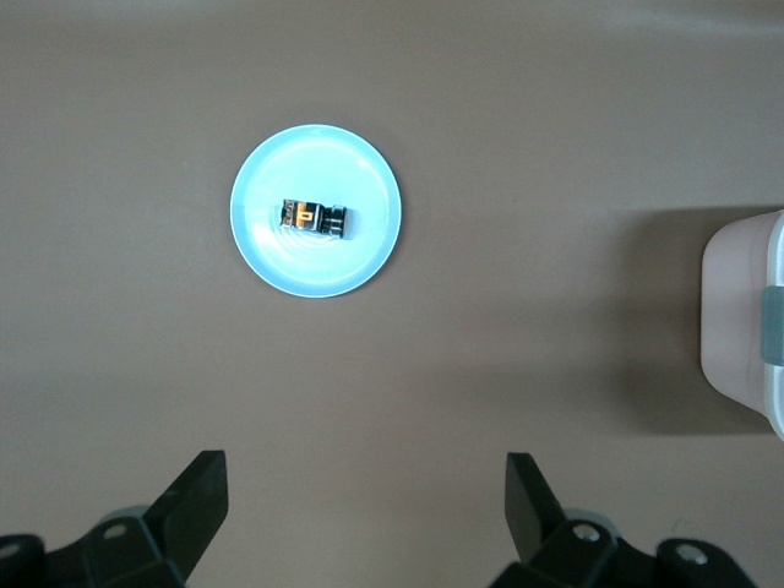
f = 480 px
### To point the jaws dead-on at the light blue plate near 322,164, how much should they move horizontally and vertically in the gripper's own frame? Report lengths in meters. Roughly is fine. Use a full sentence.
The sideways and vertical offset from the gripper's axis to the light blue plate near 322,164 is 0.07 meters left and 0.18 meters up.

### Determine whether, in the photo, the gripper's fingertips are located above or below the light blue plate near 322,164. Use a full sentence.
In the photo, the gripper's fingertips are below the light blue plate near 322,164.

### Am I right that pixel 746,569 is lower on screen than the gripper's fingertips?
Yes.

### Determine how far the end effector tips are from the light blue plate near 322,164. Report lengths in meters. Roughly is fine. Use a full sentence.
The straight-line distance between the gripper tips and the light blue plate near 322,164 is 0.42 meters.

